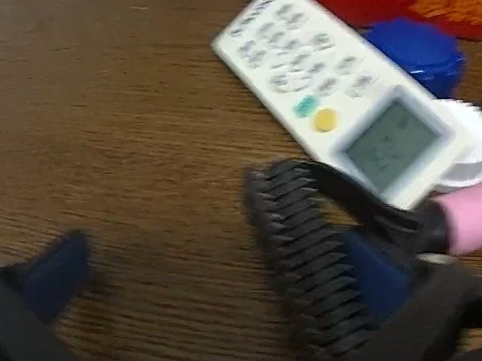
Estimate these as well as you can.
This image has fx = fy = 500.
Does the white remote measure more than 0.07 m in width? Reply YES or NO.
Answer: NO
Holding the camera still, in which sideways direction must the white remote be moved to be centred in the image?
Answer: left
